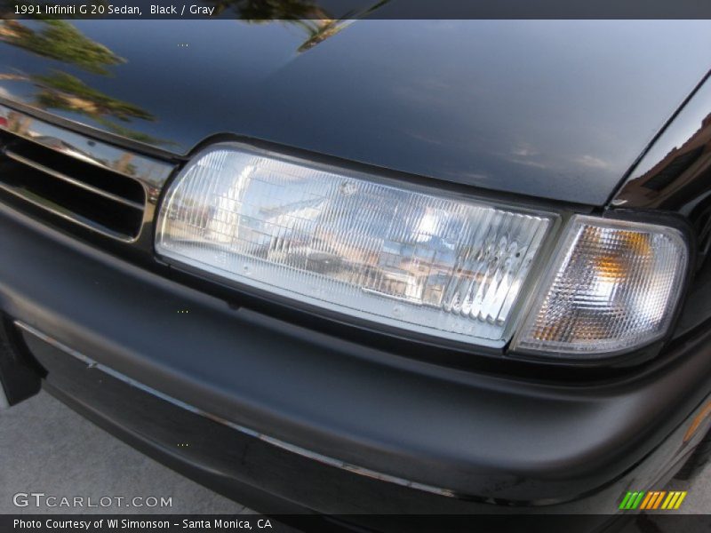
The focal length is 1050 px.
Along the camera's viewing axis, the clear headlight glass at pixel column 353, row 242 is 117 centimetres out.
